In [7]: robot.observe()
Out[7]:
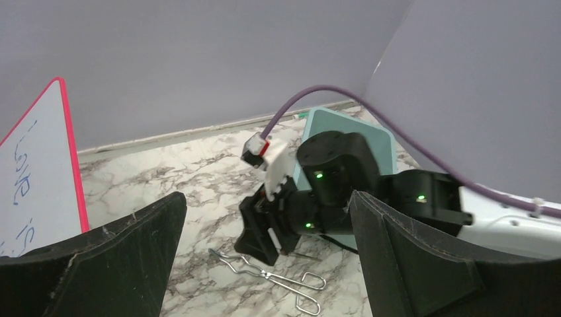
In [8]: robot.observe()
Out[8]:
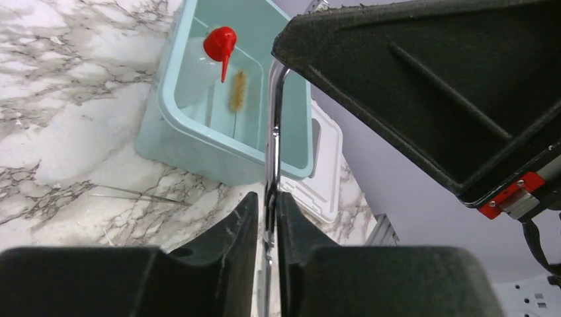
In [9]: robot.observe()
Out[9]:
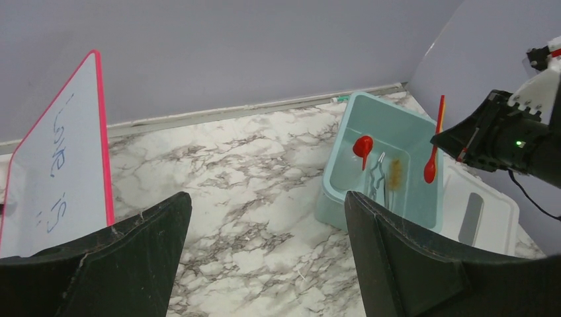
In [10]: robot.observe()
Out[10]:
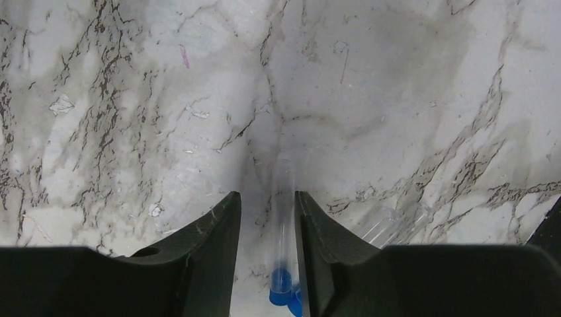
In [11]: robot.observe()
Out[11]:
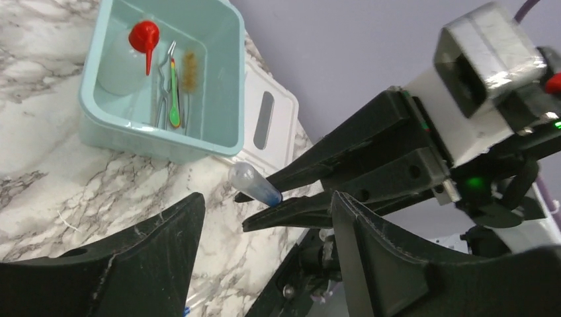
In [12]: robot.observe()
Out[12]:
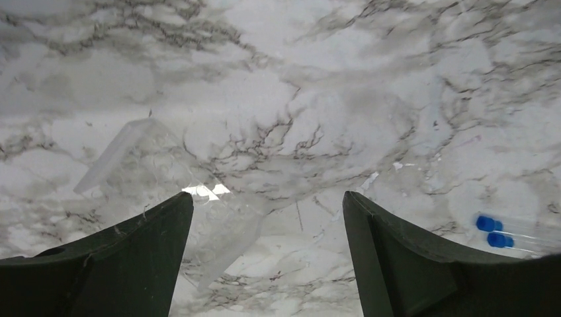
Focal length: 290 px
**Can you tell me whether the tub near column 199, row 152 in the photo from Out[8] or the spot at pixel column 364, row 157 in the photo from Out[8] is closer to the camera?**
tub near column 199, row 152 in the photo from Out[8]

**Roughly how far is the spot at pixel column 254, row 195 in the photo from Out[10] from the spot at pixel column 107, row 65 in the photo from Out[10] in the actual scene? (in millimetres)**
98

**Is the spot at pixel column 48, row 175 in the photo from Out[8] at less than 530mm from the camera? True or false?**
True

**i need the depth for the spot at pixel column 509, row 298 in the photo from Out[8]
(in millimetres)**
630

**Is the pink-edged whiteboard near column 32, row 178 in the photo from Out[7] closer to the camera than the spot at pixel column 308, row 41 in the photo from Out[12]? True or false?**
False

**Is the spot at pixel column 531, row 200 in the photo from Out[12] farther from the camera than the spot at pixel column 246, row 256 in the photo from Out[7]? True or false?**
False

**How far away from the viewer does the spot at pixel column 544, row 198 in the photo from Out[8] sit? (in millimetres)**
88

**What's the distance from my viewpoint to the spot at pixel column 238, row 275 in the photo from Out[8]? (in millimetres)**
75

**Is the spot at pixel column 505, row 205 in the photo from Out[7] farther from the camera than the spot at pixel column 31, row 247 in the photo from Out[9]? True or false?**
False

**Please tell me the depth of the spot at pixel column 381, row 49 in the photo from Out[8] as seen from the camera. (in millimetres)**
89

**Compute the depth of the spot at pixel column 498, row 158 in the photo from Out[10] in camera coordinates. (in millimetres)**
165

